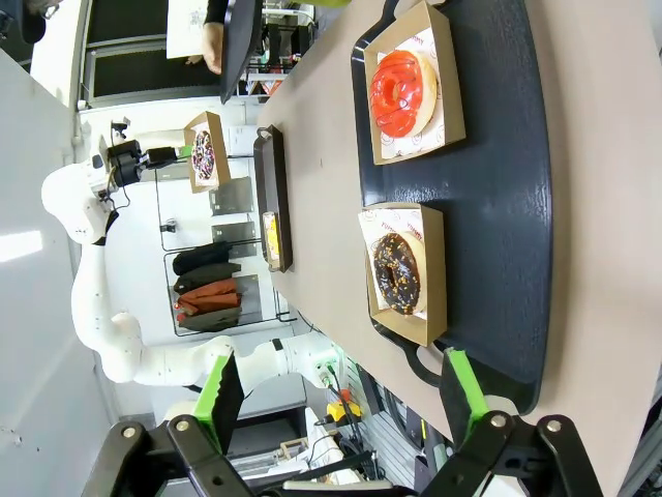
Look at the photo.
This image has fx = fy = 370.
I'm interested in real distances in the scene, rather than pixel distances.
* **est. distance point (125,20) to point (557,196):** 5.3 m.
* **est. distance point (332,138) to point (120,51):** 4.7 m.
* **est. distance point (389,412) to point (80,388):** 3.6 m.
* **point (389,412) z distance from camera:** 0.9 m.
* **depth of point (80,388):** 3.0 m.
